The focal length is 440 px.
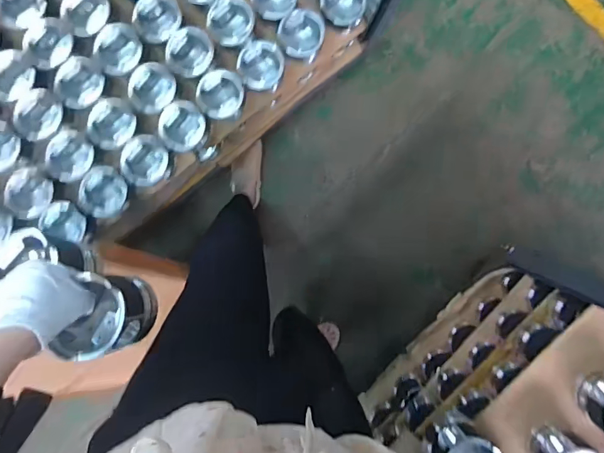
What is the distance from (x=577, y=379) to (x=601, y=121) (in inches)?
36.60

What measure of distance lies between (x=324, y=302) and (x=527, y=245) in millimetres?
672

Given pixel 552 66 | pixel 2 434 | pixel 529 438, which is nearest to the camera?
pixel 2 434

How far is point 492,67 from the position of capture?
1356 millimetres

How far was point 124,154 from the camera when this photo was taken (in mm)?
956

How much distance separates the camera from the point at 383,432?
1118mm

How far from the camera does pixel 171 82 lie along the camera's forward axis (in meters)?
0.933

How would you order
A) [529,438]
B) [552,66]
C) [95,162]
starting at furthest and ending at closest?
[552,66]
[95,162]
[529,438]

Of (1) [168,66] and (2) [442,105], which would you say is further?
(2) [442,105]

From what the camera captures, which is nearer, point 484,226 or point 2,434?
point 2,434

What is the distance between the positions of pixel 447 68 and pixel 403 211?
0.491 meters

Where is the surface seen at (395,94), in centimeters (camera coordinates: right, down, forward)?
(31.3, -44.8, 142.7)

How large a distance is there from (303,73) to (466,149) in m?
0.653

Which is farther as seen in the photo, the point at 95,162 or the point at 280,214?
the point at 280,214

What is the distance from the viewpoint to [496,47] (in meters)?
1.343

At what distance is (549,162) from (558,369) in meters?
0.790

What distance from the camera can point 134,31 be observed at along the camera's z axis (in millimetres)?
936

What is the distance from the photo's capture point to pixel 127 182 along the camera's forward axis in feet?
3.126

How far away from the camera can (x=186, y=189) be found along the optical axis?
1.163 meters

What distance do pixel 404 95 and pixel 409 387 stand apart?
0.885 m

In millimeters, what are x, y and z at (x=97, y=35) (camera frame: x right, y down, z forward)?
(-440, -414, 915)

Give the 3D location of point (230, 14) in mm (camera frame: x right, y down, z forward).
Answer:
(-161, -477, 941)

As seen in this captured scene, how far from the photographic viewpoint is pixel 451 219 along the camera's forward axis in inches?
56.56
